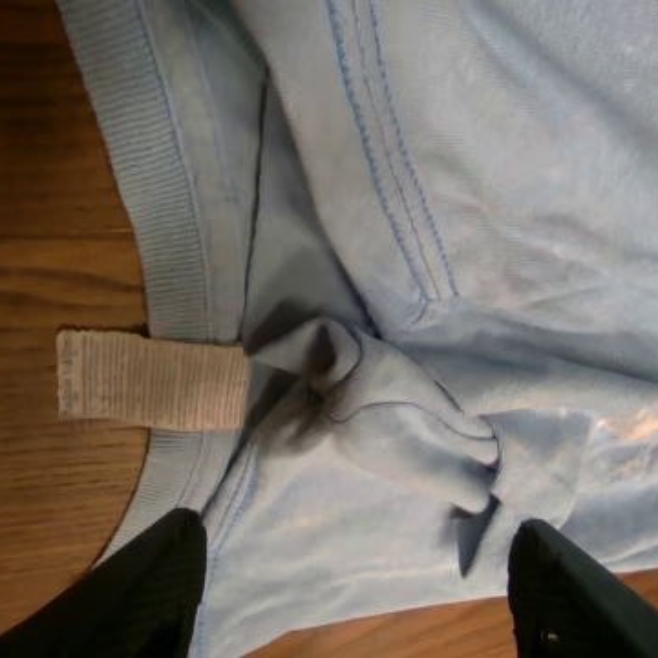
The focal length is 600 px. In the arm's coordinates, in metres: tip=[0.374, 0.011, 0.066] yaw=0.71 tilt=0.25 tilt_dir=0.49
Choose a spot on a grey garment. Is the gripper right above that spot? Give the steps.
Grey garment: pixel (593, 200)
Going straight down, the gripper lands at: (296, 339)
Error right in the image ≈ 0.086 m
Error up in the image ≈ 0.028 m
Image right, in the arm's axes = (cos(yaw), sin(yaw)) = (cos(0.71), sin(0.71)) = (0.758, 0.652)
Image up, in the arm's axes = (-sin(yaw), cos(yaw)) = (-0.652, 0.758)
Move = error right * image right + error up * image up = 0.086 * (0.758, 0.652) + 0.028 * (-0.652, 0.758) = (0.047, 0.077) m
Target = tip + move = (0.374, 0.011) + (0.047, 0.077) = (0.421, 0.088) m
Distance to move = sqrt(0.047^2 + 0.077^2) = 0.090 m
Lined up (within 0.02 m)? 0.090 >= 0.02, so no
